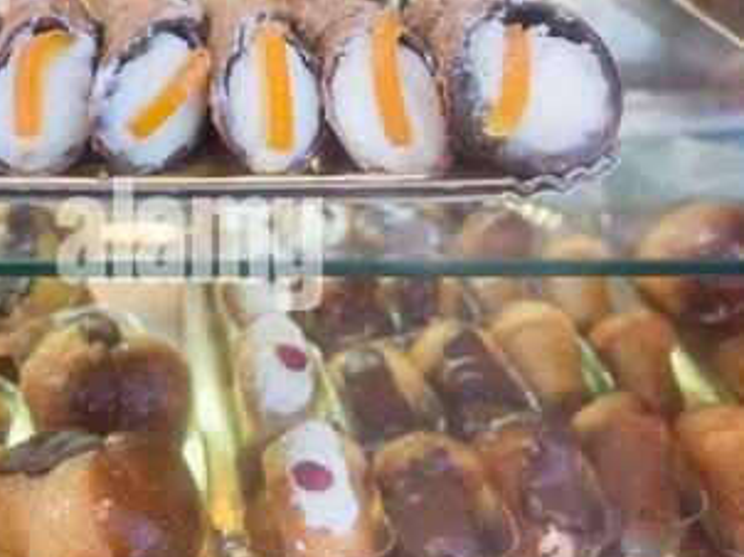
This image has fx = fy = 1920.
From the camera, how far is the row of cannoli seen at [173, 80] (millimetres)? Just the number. 613
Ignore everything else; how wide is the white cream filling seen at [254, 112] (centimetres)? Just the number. 2.9
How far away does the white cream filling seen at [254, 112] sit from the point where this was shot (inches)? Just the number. 23.9
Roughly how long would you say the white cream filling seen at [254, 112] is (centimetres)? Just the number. 4.9
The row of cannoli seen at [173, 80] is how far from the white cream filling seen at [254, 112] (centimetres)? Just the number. 2.9
